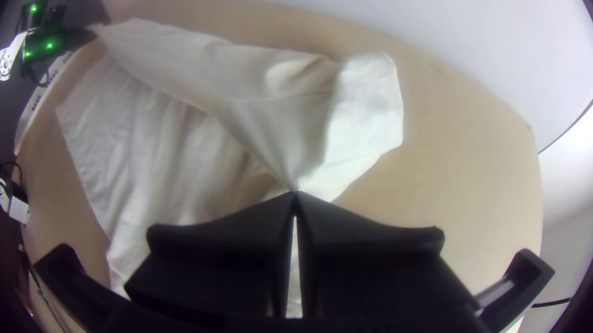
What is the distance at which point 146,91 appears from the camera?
242 mm

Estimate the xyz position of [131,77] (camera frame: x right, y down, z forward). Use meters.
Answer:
(-0.271, -0.105, 0.258)

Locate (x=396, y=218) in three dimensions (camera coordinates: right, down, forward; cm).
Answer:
(9.5, 7.4, 17.9)

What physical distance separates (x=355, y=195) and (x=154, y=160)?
213 mm

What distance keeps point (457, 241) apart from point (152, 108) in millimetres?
400

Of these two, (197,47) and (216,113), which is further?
(197,47)

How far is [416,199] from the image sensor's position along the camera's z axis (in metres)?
0.187

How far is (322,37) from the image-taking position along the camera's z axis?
303 mm

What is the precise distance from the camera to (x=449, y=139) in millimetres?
223

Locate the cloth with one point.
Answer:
(271, 117)

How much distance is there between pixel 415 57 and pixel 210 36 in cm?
33.5

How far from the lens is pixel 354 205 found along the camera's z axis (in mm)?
185

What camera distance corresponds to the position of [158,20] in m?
0.352

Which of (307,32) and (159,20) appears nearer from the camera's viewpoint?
(307,32)

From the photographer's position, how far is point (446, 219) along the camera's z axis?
0.176 m

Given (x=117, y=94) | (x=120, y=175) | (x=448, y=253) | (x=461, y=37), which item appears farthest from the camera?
(x=461, y=37)

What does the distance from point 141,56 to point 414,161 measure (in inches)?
16.63

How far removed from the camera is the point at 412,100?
0.249 m
